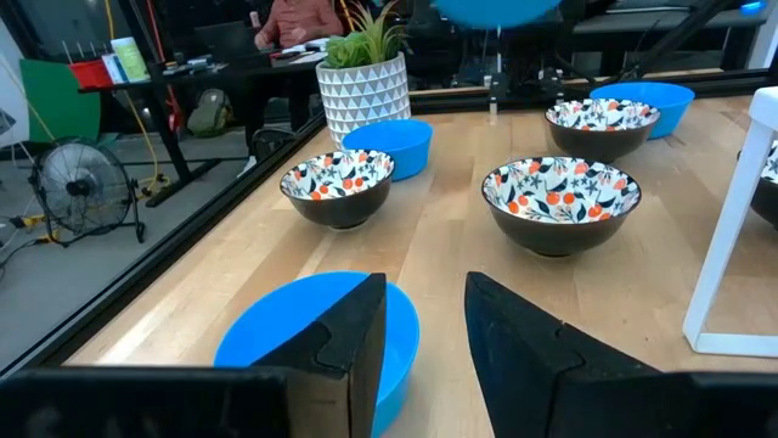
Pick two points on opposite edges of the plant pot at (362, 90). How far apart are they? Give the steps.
Physical size ≈ 12.4 cm
Edges: (325, 106), (408, 94)
Apparent size = √((408 − 325)² + (106 − 94)²) = 84 px
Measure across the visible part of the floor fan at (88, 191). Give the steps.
Physical size ≈ 50.6 cm
Edges: (36, 193), (134, 190)
Apparent size = √((134 − 36)² + (193 − 190)²) = 98 px
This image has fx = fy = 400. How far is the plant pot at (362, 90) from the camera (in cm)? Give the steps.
Distance = focal length × physical size / apparent size = 400 × 12.4 / 84 = 59.0 cm
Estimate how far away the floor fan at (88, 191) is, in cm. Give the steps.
Distance = focal length × physical size / apparent size = 400 × 50.6 / 98 = 206.5 cm
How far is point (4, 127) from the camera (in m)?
2.830
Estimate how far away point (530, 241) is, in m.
0.311
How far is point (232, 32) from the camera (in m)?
2.079
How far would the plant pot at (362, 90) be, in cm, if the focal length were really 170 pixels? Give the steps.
Distance = focal length × physical size / apparent size = 170 × 12.4 / 84 = 25.1 cm
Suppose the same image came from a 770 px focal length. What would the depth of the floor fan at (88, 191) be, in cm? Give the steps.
Distance = focal length × physical size / apparent size = 770 × 50.6 / 98 = 397.6 cm
